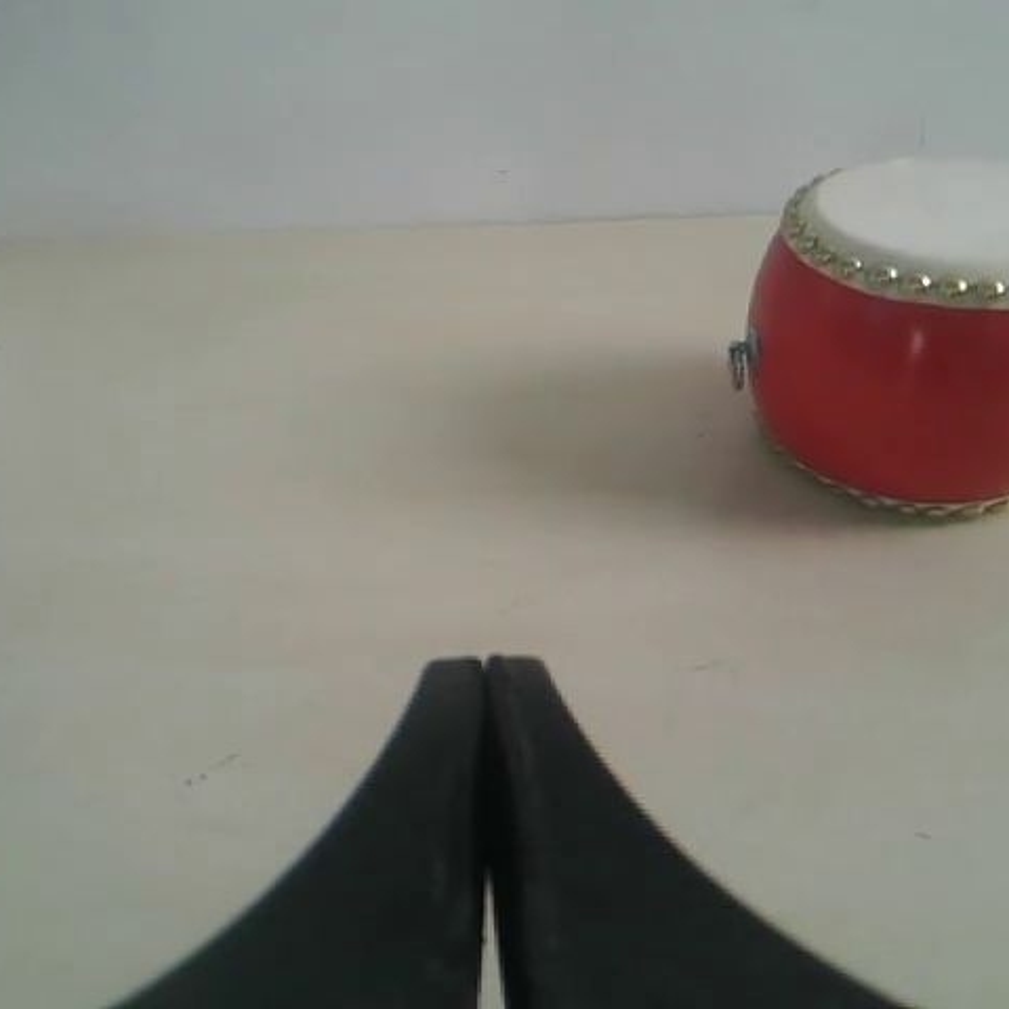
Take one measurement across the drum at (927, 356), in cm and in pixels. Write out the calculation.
Physical size: about 14.6 cm
Opposite edges: (872, 503), (1001, 164)
Size in pixels = sqrt((1001 - 872)^2 + (503 - 164)^2) = 363 px
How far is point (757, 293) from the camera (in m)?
0.43
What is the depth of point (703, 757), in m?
0.32
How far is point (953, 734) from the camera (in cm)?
32.5
